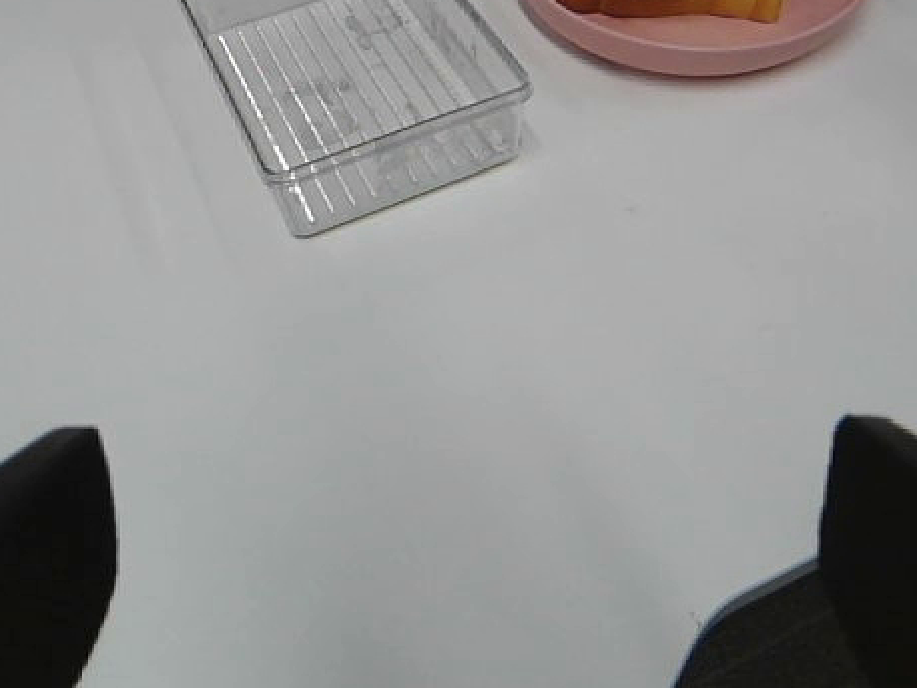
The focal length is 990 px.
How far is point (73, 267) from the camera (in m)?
0.466
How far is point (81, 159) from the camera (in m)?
0.514
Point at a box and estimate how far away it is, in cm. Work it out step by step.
Location: (374, 93)
Endpoints: (233, 109), (463, 1)
Size in the image = sqrt((463 - 233)**2 + (109 - 1)**2) = 254 px
True size ~ 13.5 cm
Depth = focal length * true size / size in the image = 990 * 13.5 / 254 = 52.6 cm
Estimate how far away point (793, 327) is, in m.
0.428
